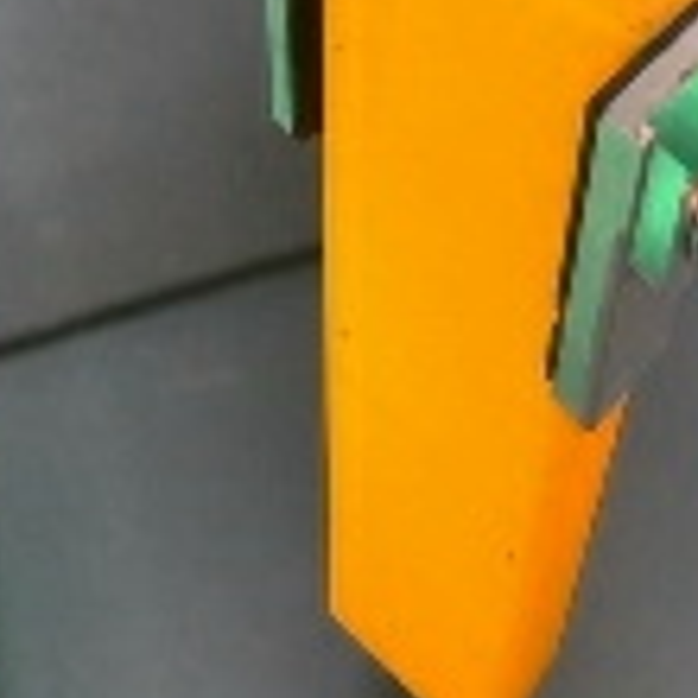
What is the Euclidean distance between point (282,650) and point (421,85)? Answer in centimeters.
17.4 cm

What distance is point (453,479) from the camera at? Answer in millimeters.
176 mm

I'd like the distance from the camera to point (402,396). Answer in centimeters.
17.5 cm

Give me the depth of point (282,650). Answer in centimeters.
28.1 cm

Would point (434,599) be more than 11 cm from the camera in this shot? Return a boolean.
true

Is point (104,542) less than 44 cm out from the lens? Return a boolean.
true

